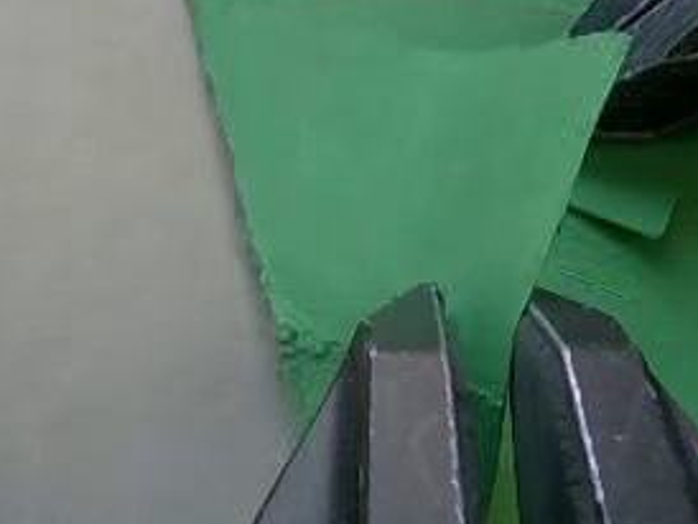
From the lens, point (36, 250) is about 11.2 cm away.
Seen from the camera, the paper at pixel (398, 136) lies at a depth of 12.4 cm.
The distance between the camera and point (95, 138) comes out to 12.2 cm.
Point (515, 207) lies at roughly 10.5 cm from the camera.
Point (141, 11) appears at a camera distance of 13.4 cm.
From where the picture was taken, point (3, 321) is about 10.7 cm away.
